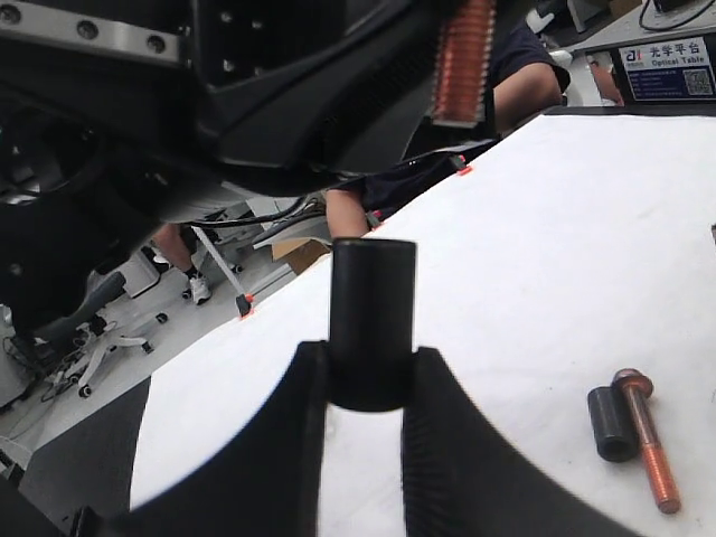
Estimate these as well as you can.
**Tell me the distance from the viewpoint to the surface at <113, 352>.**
It's 3827 mm away.

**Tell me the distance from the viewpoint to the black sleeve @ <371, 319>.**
It's 116 mm away.

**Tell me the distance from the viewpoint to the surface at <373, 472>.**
It's 339 mm away.

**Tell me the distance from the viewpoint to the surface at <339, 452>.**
It's 371 mm away.

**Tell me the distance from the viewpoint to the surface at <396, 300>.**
It's 118 mm away.

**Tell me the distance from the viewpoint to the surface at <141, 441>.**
It's 537 mm away.

